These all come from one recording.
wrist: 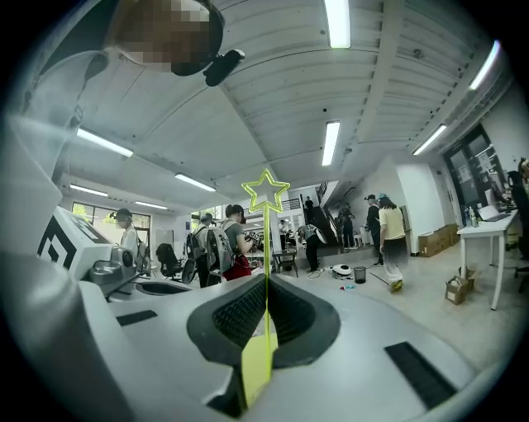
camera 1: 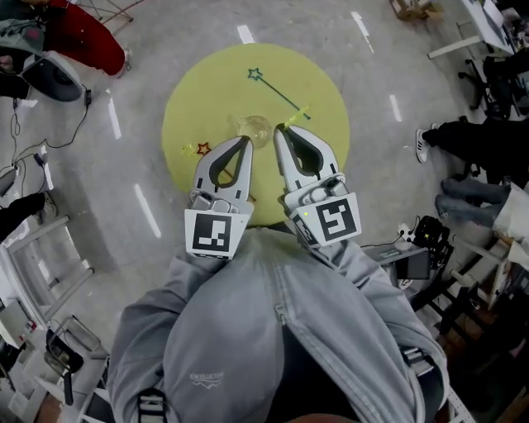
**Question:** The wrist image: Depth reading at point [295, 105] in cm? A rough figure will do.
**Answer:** approximately 158 centimeters

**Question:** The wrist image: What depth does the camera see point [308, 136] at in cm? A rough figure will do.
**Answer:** approximately 227 centimeters

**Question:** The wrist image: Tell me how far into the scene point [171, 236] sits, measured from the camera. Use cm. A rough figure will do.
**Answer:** approximately 502 centimeters

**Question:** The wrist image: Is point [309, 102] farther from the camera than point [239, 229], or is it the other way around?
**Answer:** point [309, 102]

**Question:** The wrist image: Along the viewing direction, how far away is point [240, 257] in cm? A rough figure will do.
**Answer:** approximately 120 centimeters

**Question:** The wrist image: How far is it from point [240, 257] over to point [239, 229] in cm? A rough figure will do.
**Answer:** approximately 30 centimeters

